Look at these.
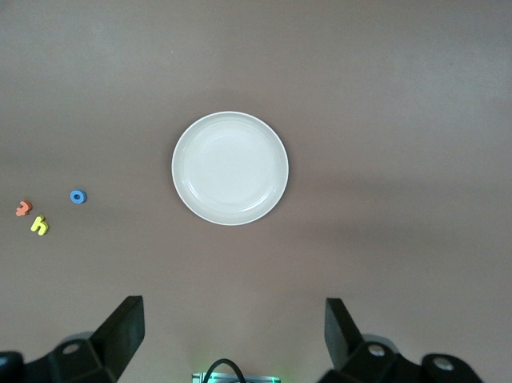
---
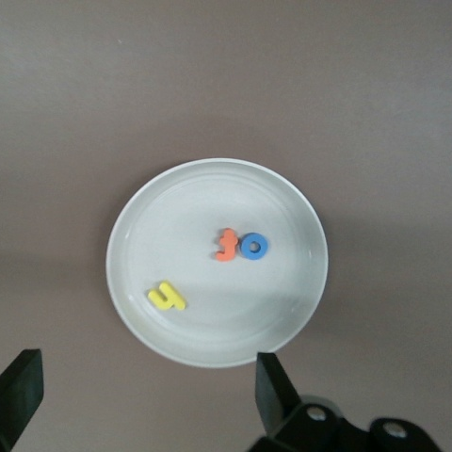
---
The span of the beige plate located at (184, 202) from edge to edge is 19.9 cm.
